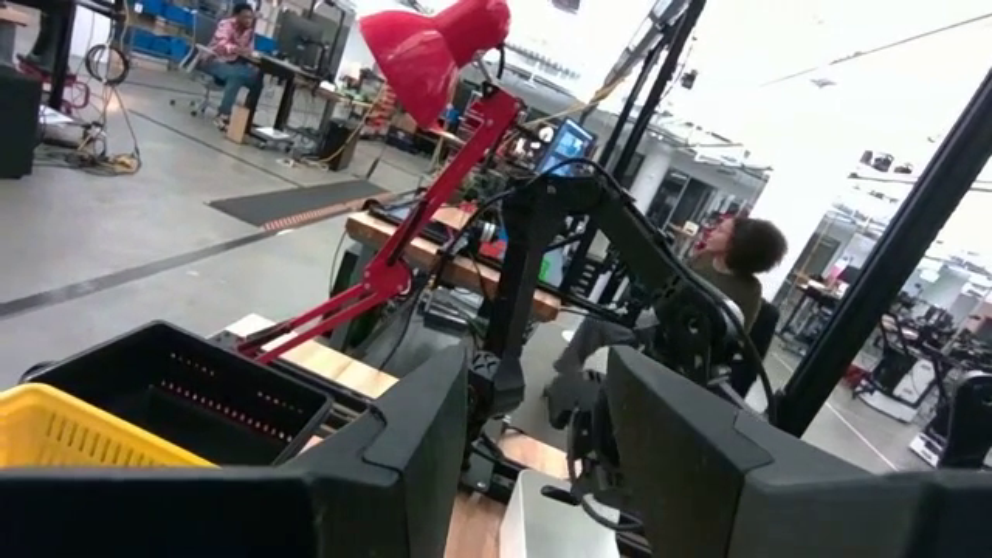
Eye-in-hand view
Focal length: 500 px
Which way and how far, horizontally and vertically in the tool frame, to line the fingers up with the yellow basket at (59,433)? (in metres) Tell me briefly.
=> Shift 0.261 m to the left and 0.121 m down.
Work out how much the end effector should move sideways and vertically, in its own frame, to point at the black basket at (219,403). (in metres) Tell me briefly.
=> Go 0.232 m to the left and 0.168 m down.
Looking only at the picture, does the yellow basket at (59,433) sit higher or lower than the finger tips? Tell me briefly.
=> The yellow basket at (59,433) is lower in the picture.
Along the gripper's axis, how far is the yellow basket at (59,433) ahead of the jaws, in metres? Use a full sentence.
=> The approach-axis offset between the TCP and the yellow basket at (59,433) is 0.139 m.
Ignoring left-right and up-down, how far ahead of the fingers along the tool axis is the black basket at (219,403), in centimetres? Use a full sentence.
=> To be level with the black basket at (219,403), the gripper must still advance 24.0 cm.
